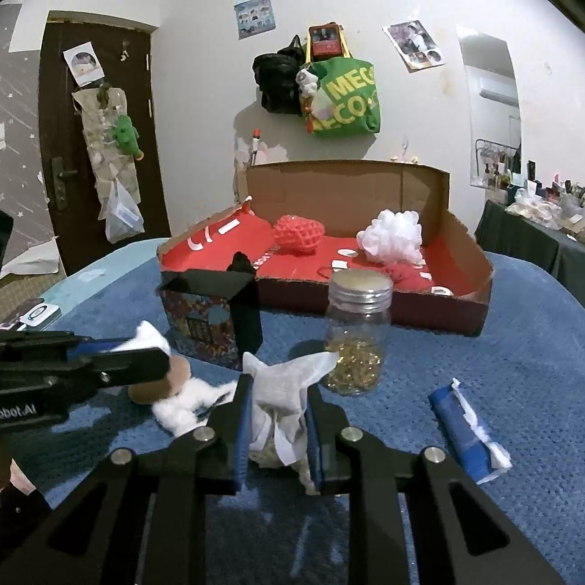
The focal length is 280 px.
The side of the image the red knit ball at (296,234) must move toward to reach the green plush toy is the left.
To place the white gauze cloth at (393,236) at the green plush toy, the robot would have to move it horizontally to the left in the image.
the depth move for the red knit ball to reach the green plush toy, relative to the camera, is farther
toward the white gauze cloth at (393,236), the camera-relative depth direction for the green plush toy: closer
